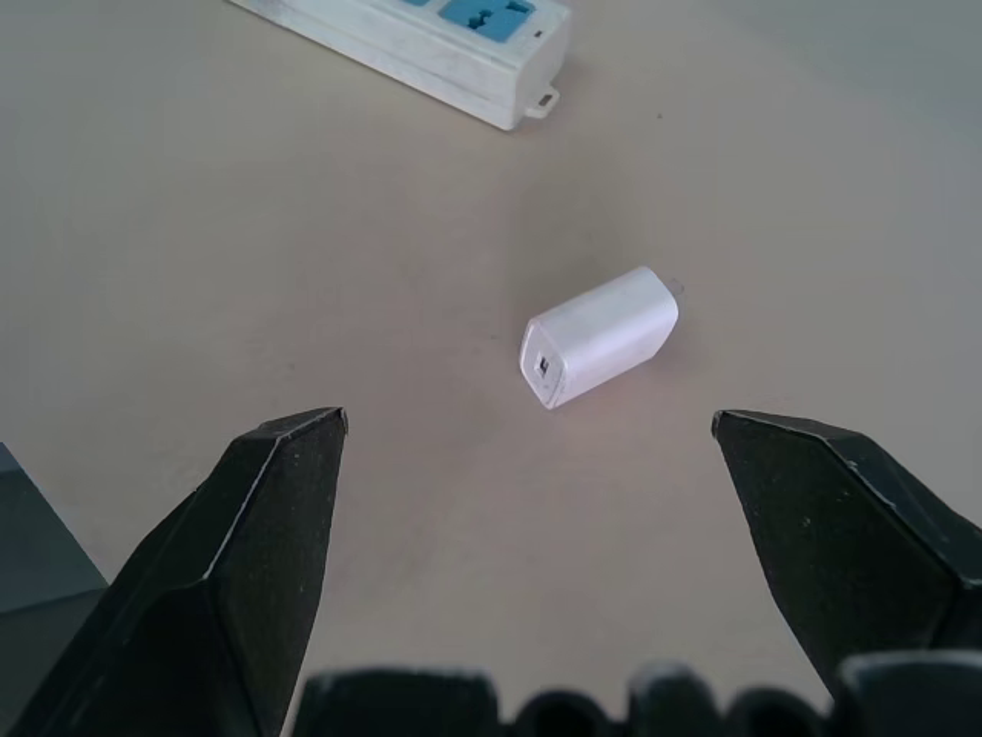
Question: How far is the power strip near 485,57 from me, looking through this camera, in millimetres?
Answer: 251 millimetres

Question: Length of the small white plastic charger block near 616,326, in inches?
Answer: 2.3 inches

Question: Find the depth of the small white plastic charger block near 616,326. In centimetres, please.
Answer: 20.0 centimetres

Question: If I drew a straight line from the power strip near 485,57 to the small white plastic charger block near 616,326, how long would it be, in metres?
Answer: 0.134 metres

